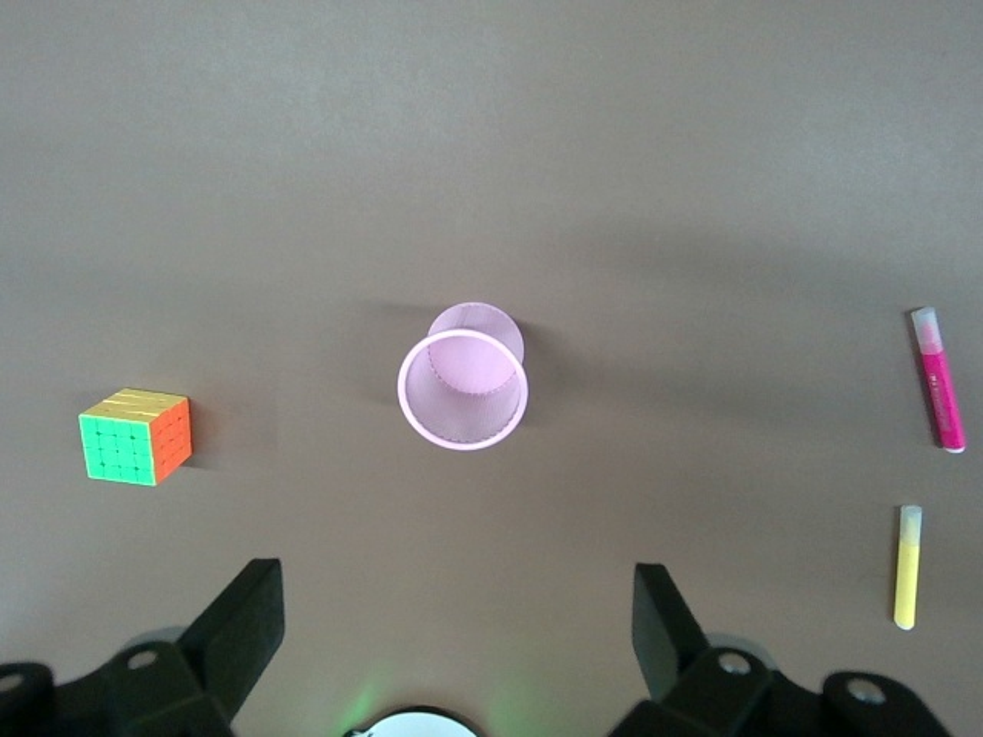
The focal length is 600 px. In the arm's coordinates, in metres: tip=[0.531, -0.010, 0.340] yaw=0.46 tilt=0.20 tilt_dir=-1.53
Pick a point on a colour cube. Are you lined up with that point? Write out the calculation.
Colour cube: at (139, 430)
Spot straight below the gripper: (515, 349)
Offset right in the image ≈ -0.305 m
Offset up in the image ≈ -0.064 m
Image right, in the arm's axes = (cos(yaw), sin(yaw)) = (cos(0.46), sin(0.46)) = (0.896, 0.444)
Image up, in the arm's axes = (-sin(yaw), cos(yaw)) = (-0.444, 0.896)
Move = offset right × image right + offset up × image up = -0.305 × (0.896, 0.444) + (-0.064) × (-0.444, 0.896) = (-0.245, -0.193) m
New position = tip + move = (0.531, -0.010) + (-0.245, -0.193) = (0.286, -0.203) m
Length of the move = √((-0.245)² + (-0.193)²) = 0.312 m
Lined up (within 0.02 m)? 0.312 ≥ 0.02, so no
